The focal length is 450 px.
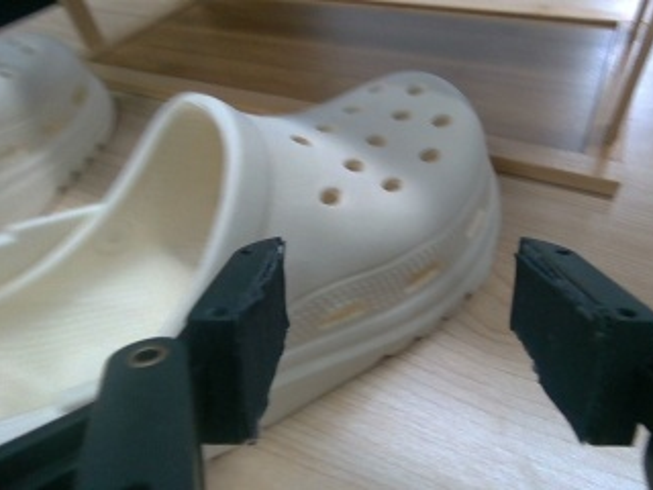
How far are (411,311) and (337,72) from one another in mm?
239

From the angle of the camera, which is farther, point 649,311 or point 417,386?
point 417,386

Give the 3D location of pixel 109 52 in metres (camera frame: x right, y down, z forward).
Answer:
(-0.206, -0.184, 0.438)

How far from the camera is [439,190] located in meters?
0.166

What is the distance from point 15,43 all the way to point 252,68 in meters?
0.159

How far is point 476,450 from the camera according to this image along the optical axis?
0.514 ft

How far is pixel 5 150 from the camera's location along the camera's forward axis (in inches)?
10.47

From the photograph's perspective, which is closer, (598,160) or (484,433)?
(484,433)

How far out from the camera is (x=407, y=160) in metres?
0.171

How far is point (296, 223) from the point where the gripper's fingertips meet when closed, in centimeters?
4.8

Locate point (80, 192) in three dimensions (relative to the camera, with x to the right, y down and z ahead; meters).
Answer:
(-0.159, -0.034, 0.301)

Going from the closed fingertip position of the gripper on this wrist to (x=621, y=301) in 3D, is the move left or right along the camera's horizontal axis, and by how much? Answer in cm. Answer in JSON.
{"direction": "right", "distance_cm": 3.1}

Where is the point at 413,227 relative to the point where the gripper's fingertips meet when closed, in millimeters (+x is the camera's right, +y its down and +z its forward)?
(14, -13, 49)

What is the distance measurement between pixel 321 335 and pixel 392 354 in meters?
0.040

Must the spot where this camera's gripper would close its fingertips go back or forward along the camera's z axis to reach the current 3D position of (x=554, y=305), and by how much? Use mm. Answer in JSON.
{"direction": "back", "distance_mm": 32}

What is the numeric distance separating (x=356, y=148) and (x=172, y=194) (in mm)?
76

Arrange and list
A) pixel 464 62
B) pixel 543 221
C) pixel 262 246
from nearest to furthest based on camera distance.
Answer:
pixel 262 246, pixel 543 221, pixel 464 62

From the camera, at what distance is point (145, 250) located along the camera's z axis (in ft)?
0.632

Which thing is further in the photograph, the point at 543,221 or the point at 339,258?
the point at 543,221

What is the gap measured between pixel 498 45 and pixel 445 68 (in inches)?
2.13

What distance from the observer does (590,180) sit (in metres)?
0.227

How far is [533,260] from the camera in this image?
0.088 meters

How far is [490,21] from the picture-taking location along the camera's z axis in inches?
14.72

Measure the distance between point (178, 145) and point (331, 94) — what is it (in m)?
0.187

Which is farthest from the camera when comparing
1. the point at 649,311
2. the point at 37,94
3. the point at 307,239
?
the point at 37,94

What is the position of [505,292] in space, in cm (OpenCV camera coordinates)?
(8.2, 2.2, 19.8)

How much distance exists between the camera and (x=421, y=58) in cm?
34.8
